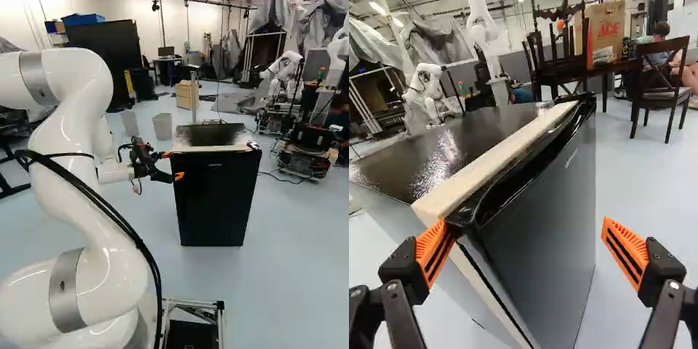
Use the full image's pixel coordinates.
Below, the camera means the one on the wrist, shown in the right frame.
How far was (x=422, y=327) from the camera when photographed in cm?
80.9

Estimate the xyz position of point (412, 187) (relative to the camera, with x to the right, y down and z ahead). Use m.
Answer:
(-0.137, 0.017, 0.223)

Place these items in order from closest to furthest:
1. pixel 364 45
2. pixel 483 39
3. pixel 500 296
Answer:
pixel 500 296 < pixel 483 39 < pixel 364 45

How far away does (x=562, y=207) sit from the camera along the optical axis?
0.332 m

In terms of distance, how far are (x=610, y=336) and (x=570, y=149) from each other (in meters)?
0.771

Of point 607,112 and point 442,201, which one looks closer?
point 442,201

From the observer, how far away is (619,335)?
60.6 centimetres

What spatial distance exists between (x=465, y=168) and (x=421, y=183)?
0.057 meters

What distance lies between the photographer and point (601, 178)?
1.452 meters

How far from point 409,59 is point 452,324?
11.764 feet

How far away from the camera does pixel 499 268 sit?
0.624 ft

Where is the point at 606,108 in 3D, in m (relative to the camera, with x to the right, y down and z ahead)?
(1.523, -1.210, 3.120)

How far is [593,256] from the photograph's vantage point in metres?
0.758

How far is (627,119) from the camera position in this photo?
245.8cm

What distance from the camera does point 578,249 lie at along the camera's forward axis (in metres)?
0.478

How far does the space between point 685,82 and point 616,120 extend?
96.5 centimetres

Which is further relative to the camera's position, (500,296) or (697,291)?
(500,296)
